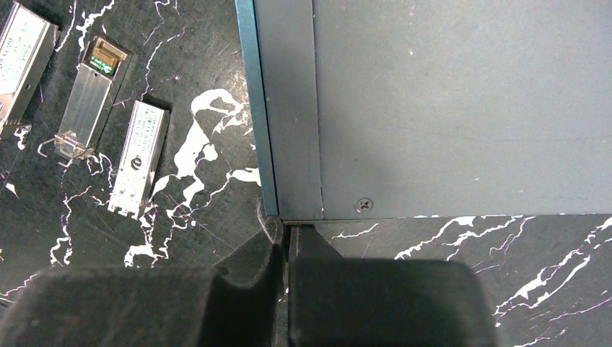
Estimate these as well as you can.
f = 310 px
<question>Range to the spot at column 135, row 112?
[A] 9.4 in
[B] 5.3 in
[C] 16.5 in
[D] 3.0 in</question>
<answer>B</answer>
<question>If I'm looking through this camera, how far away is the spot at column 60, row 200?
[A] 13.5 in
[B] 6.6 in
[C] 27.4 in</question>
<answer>B</answer>
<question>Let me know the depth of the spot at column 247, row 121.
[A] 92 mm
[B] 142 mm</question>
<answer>B</answer>
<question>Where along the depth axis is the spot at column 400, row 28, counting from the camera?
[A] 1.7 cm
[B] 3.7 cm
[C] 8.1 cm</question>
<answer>C</answer>
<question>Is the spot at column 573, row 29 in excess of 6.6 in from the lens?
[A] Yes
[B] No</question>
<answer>B</answer>
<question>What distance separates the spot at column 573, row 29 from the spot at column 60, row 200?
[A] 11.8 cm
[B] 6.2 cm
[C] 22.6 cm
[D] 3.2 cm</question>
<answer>C</answer>
